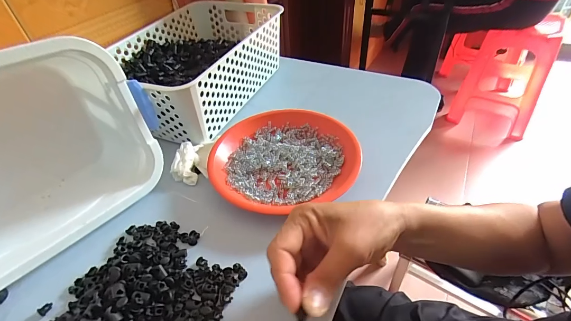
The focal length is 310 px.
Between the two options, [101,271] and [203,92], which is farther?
[203,92]

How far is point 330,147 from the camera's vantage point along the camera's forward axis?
1.388 feet

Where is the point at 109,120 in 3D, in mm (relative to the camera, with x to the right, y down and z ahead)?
(-237, -54, 413)

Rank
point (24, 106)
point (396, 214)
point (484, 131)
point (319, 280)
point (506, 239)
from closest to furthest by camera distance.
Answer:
point (319, 280), point (396, 214), point (506, 239), point (24, 106), point (484, 131)

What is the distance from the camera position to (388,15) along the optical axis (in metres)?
1.458

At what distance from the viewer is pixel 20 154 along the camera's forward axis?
40.4cm

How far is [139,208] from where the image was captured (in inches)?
14.82

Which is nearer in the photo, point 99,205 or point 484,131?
point 99,205

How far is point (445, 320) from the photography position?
0.407 metres

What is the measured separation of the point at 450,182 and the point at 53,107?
1.397m

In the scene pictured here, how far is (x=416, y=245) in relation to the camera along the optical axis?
287mm

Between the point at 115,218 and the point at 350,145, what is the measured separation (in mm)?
306

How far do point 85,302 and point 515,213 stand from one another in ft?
1.415

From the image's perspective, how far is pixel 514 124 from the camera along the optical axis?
1.324 m

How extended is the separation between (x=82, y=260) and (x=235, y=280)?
0.168 m

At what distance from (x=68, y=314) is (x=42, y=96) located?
28.8 centimetres

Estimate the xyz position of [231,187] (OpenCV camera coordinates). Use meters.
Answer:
(-0.066, 0.034, 0.379)

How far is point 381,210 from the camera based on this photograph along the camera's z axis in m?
0.263

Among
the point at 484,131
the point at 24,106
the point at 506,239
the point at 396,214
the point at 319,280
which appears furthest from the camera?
the point at 484,131

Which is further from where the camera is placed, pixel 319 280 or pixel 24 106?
pixel 24 106

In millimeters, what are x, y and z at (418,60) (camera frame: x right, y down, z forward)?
(674, -505, 1557)

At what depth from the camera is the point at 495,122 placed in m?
1.391

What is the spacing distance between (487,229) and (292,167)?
8.90 inches
